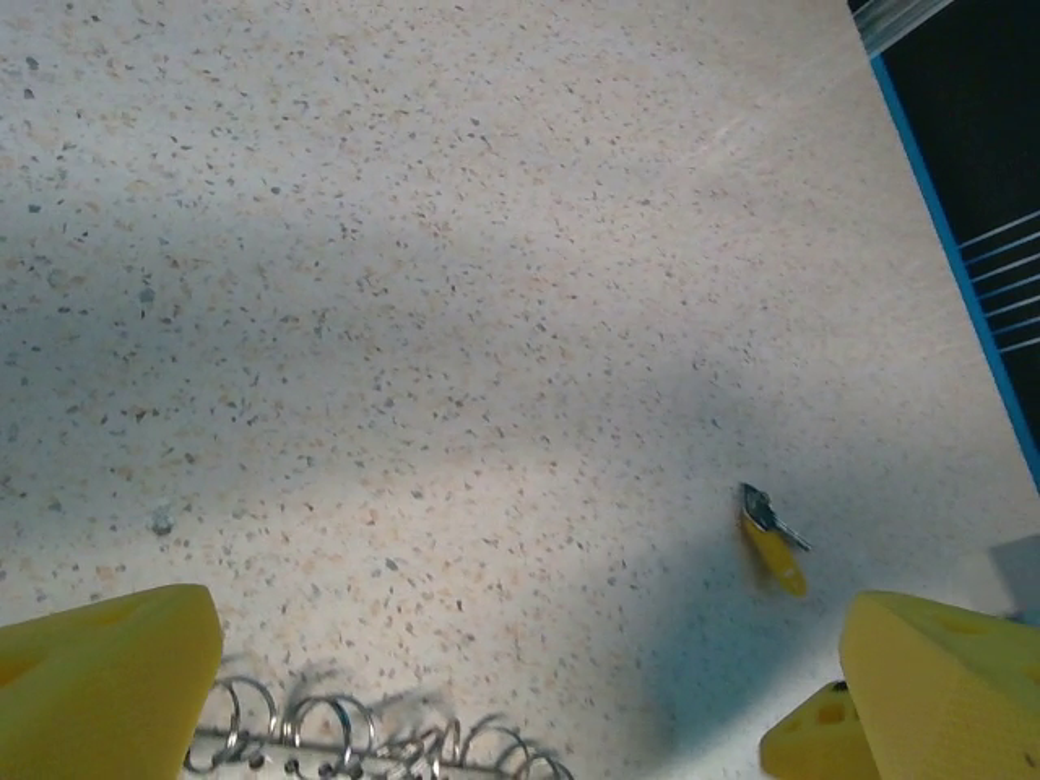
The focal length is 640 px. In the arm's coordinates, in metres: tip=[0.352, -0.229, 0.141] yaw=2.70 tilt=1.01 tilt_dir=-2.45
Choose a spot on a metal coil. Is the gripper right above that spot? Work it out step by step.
Metal coil: at (434, 751)
Spot straight below the gripper: (294, 634)
Offset right in the picture ≈ 0.050 m
Offset up in the picture ≈ -0.035 m
Picture right, in the arm's axes = (cos(yaw), sin(yaw)) = (cos(2.70), sin(2.70)) = (-0.904, 0.427)
Picture up, in the arm's axes = (-sin(yaw), cos(yaw)) = (-0.427, -0.904)
Move = offset right × picture right + offset up × picture up = 0.050 × (-0.904, 0.427) + (-0.035) × (-0.427, -0.904) = (-0.030, 0.053) m
New position = tip + move = (0.352, -0.229) + (-0.030, 0.053) = (0.322, -0.176) m
Distance to move = √((-0.030)² + 0.053²) = 0.061 m
Lined up (within 0.02 m)? 0.061 ≥ 0.02, so no
